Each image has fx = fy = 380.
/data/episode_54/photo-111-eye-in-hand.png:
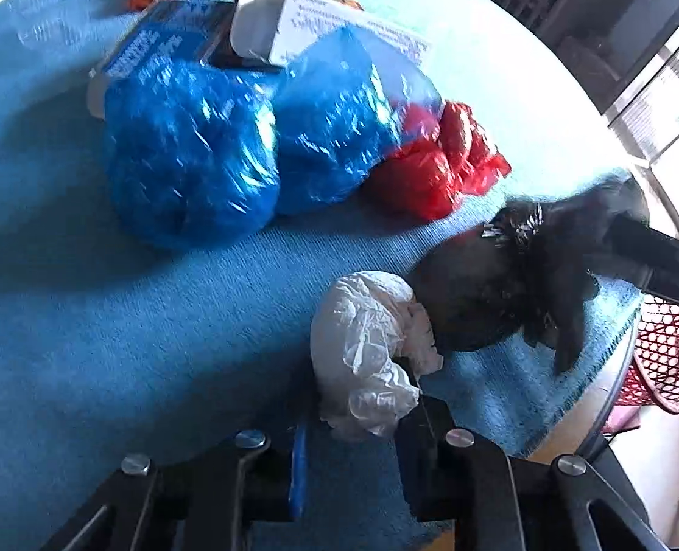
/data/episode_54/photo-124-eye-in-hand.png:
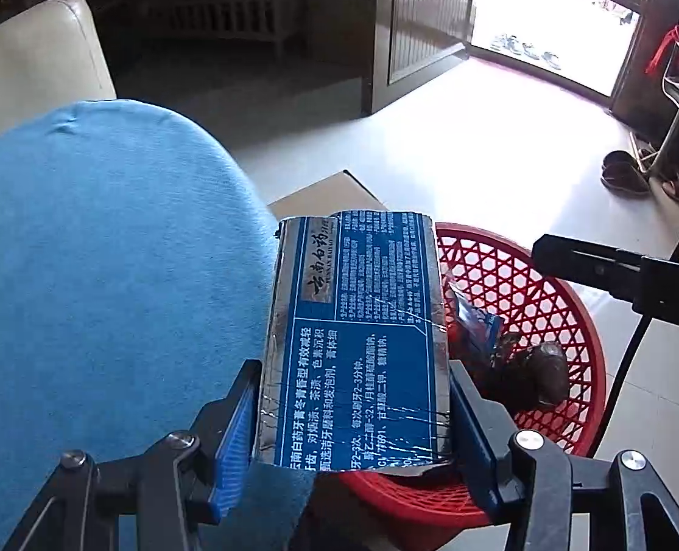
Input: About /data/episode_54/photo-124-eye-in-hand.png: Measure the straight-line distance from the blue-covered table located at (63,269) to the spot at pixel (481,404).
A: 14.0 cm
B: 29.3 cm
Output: B
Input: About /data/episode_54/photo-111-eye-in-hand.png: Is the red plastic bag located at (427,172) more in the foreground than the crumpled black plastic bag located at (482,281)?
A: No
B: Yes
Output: A
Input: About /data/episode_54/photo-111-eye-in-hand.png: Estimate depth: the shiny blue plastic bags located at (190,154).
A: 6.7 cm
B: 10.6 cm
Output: B
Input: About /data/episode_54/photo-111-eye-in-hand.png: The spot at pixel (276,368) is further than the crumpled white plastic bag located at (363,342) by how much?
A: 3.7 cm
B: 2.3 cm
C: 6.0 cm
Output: A
